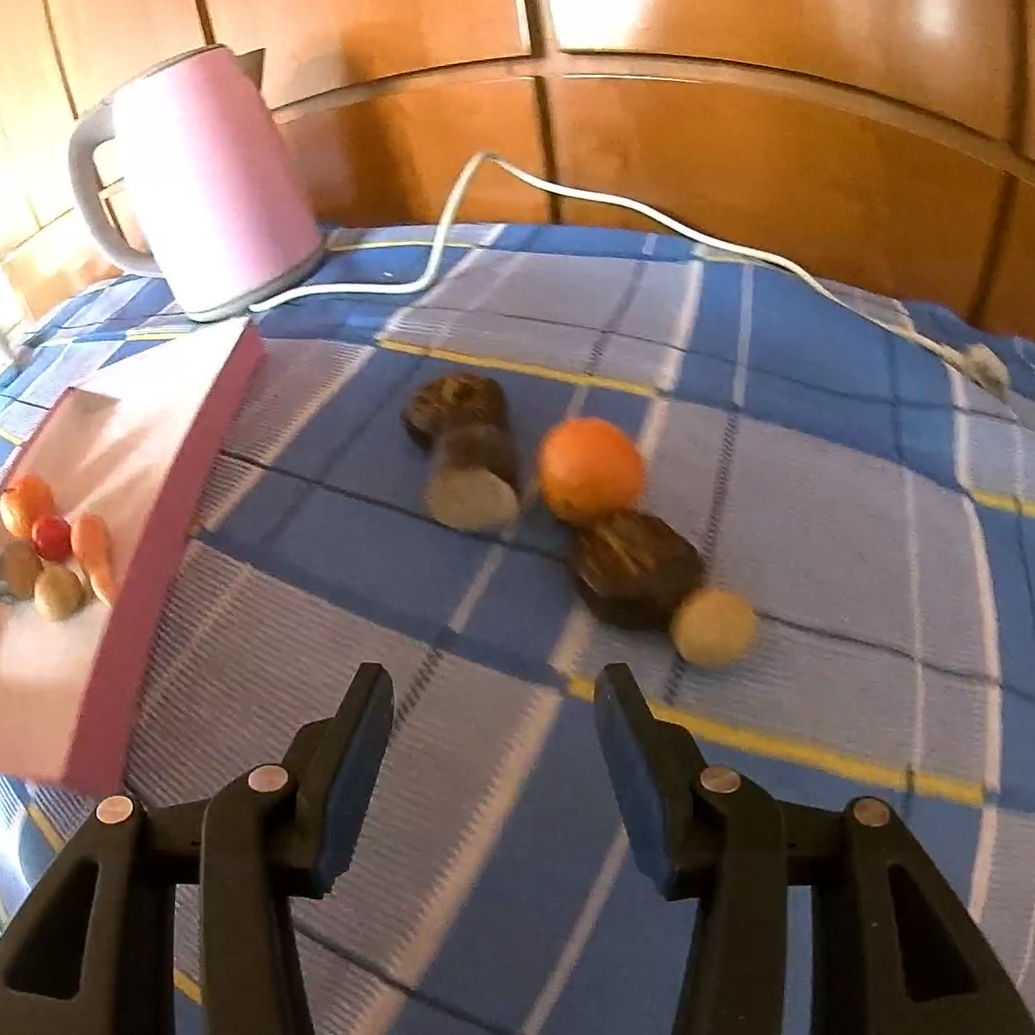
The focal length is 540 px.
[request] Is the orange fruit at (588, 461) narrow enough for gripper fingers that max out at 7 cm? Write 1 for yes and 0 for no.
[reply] 1
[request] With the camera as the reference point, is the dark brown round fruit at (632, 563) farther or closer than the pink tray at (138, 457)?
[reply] Closer
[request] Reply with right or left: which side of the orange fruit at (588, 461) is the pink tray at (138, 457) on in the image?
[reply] Left
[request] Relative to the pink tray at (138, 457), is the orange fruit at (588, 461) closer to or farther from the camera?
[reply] Closer
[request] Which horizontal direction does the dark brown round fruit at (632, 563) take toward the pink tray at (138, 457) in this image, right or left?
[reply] Left
